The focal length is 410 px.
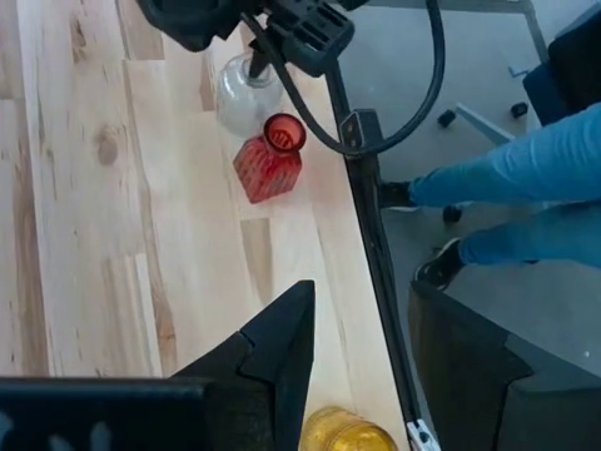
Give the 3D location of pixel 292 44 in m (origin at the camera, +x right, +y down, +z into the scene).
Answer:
(-0.005, -0.127, 0.287)

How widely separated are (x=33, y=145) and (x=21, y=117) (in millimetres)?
31

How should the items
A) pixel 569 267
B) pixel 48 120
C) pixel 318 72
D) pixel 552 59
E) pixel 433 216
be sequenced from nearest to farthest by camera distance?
pixel 318 72, pixel 48 120, pixel 552 59, pixel 433 216, pixel 569 267

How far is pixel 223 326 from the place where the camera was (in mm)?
403

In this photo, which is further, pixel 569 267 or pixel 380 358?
pixel 569 267

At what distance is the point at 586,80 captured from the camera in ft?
3.21

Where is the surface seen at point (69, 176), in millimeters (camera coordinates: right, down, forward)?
(-219, -47, 400)

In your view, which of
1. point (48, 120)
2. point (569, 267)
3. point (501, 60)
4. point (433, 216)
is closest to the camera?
point (48, 120)

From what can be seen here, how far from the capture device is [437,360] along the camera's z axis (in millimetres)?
82

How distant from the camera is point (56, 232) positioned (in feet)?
1.27

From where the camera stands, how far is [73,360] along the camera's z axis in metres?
0.36

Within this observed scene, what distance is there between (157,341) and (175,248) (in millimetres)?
89

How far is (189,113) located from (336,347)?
0.29m

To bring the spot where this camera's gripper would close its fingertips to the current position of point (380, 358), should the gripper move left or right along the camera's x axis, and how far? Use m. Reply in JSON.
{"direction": "right", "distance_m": 0.069}

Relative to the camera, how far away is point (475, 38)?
1.70 meters

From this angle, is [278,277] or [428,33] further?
[428,33]

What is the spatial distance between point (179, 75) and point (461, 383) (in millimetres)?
456

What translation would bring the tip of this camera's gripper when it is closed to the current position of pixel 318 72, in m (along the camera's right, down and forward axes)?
(-0.005, -0.130, 0.184)

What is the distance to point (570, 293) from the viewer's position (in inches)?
60.90

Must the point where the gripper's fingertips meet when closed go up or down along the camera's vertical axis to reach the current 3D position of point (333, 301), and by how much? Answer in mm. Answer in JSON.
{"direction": "down", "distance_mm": 62}

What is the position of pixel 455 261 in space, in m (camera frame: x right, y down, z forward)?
(0.538, 0.124, 1.372)

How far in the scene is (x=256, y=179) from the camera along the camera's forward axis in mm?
408

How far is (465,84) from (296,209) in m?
1.47

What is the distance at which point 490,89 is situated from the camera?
5.429ft

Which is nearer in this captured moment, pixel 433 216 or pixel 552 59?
pixel 552 59

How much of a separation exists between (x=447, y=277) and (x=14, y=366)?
50.02 inches

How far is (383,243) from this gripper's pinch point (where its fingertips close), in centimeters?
36.5
